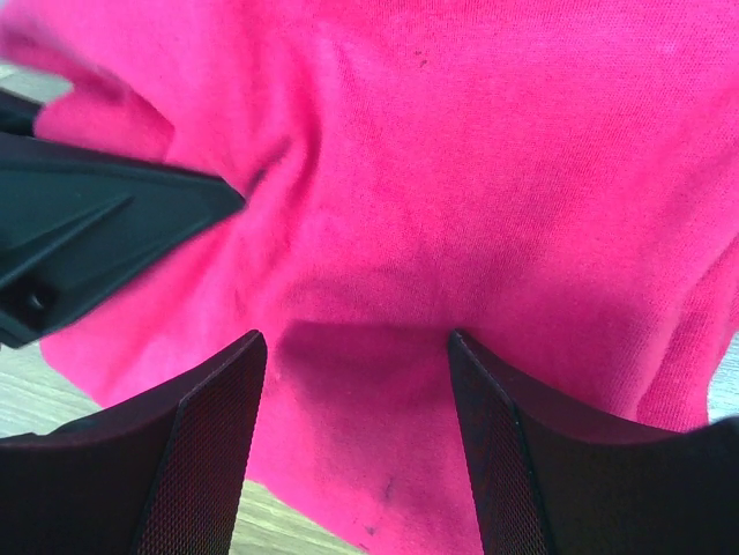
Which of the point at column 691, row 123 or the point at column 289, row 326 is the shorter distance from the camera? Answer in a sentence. Looking at the point at column 691, row 123 and the point at column 289, row 326, what sits nearer the lens is the point at column 691, row 123.
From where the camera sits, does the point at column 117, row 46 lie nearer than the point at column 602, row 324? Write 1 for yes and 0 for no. 0
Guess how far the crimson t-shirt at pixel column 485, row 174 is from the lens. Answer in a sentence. The camera sees the crimson t-shirt at pixel column 485, row 174 at a depth of 12.4 cm.
